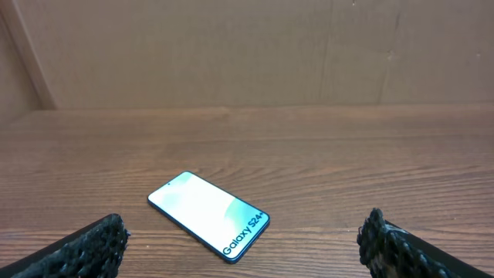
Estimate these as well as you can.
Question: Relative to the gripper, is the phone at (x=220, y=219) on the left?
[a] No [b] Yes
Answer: b

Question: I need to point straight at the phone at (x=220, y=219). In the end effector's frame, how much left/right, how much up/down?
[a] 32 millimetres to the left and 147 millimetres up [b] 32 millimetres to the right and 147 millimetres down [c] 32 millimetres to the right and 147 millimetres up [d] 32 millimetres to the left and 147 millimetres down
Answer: d

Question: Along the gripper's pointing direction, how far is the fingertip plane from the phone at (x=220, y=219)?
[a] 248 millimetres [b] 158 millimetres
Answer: b

